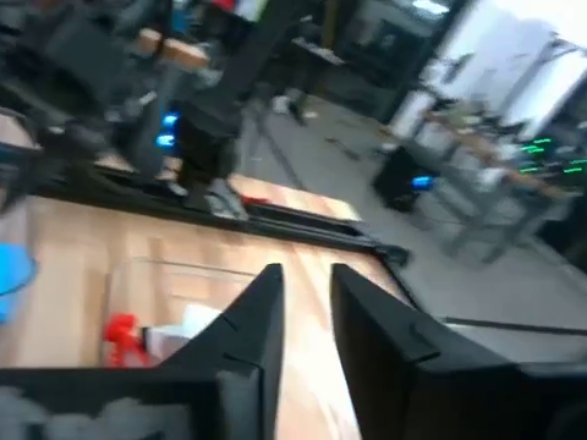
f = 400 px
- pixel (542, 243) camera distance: 4.35 m.
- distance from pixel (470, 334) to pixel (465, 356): 2.67 m.
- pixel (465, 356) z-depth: 0.06 m.
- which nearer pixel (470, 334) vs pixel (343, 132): Pixel (470, 334).
